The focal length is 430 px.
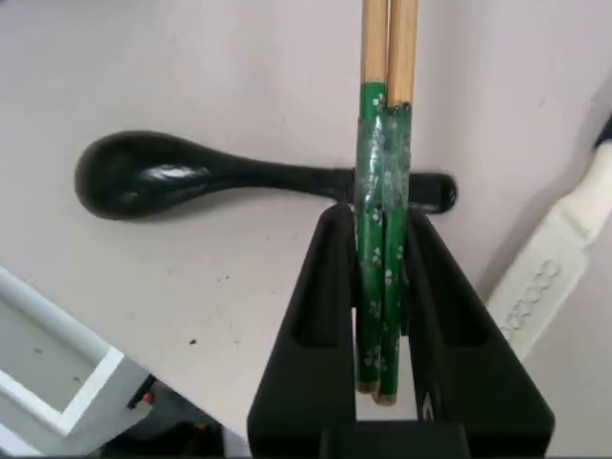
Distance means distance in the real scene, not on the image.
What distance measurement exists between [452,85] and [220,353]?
168mm

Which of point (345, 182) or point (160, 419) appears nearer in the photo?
point (345, 182)

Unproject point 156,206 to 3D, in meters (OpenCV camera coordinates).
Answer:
(-0.063, -0.010, 0.185)

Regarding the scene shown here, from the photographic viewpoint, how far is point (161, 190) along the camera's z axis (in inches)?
7.05

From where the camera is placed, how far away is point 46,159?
0.207m

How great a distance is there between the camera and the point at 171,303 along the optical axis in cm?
19.0

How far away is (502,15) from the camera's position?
21.5 cm

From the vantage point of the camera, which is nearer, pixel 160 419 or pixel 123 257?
pixel 123 257

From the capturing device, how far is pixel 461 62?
0.210m

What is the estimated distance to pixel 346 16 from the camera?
21.7cm

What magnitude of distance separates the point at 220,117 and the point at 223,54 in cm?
3.4

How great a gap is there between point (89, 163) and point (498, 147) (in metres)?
0.185

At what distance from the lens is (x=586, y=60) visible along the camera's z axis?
0.683ft

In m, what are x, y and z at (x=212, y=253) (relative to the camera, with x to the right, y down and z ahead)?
(-0.041, 0.011, 0.194)

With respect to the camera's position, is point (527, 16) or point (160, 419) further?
point (160, 419)

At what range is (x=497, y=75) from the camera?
20.8 centimetres

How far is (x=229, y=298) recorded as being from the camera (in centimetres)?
19.0

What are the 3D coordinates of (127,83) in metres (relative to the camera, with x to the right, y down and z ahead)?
(-0.086, -0.071, 0.213)

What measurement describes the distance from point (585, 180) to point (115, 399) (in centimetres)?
55.0

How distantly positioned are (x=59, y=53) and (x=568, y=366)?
28.1 centimetres

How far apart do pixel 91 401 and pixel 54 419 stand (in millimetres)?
37
